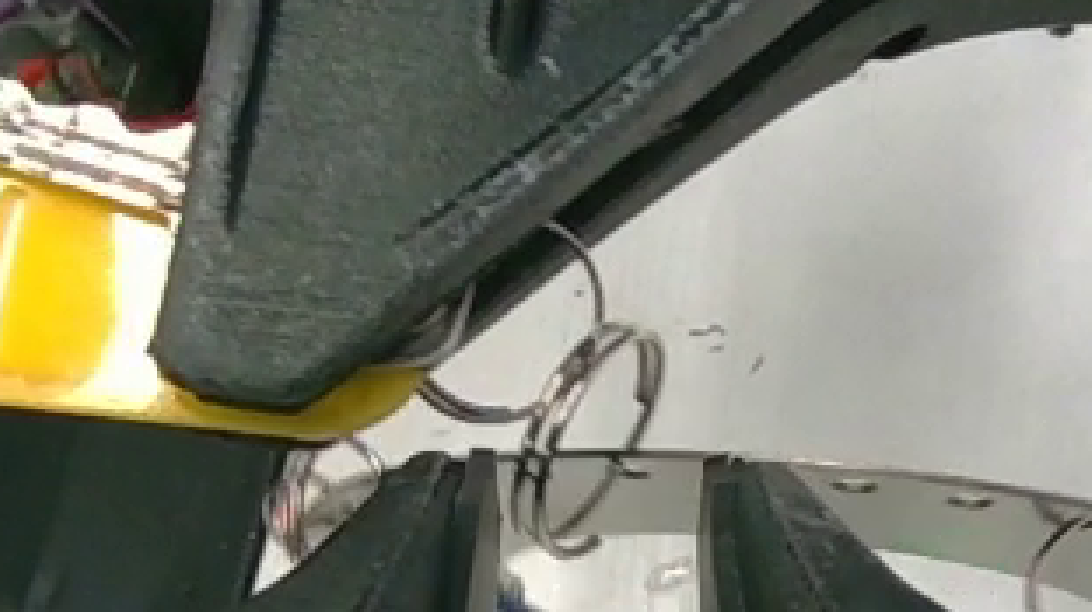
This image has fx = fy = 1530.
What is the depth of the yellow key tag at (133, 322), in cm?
12.6
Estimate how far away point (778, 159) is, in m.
0.394
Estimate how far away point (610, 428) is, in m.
0.371
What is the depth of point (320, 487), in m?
0.388
